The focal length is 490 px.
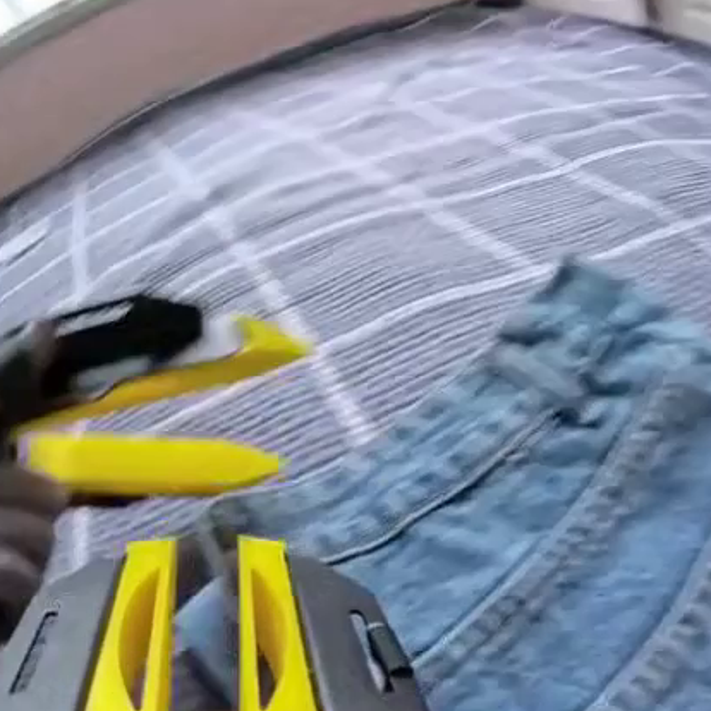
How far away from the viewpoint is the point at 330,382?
0.39 meters

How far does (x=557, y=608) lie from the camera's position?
22.9 centimetres

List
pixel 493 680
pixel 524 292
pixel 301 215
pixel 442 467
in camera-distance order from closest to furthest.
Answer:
pixel 493 680 < pixel 442 467 < pixel 524 292 < pixel 301 215

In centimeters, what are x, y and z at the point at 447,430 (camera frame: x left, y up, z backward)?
(-6.2, -4.7, -33.3)

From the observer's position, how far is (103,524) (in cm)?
32.1

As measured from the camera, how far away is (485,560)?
257 mm

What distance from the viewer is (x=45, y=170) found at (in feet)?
4.41

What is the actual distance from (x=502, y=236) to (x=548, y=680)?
44.2cm

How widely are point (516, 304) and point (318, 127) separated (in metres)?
0.68

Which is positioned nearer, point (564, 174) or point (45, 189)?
point (564, 174)

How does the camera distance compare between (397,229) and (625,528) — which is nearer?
(625,528)

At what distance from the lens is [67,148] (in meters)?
1.34

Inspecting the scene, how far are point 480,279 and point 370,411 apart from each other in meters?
0.19

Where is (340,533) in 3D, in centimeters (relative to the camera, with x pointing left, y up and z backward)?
(0.7, -10.5, -28.3)

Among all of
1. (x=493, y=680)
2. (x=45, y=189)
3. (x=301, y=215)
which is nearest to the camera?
(x=493, y=680)

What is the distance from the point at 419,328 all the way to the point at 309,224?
0.852ft

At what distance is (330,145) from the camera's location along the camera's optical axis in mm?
857

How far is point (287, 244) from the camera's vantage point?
58.4cm

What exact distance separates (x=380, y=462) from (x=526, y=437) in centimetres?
9.9

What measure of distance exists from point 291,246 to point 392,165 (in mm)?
256

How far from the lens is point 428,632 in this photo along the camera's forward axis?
0.23m

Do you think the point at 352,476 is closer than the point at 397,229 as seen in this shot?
Yes

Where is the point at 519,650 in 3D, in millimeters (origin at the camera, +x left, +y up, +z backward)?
(-92, -139, -216)
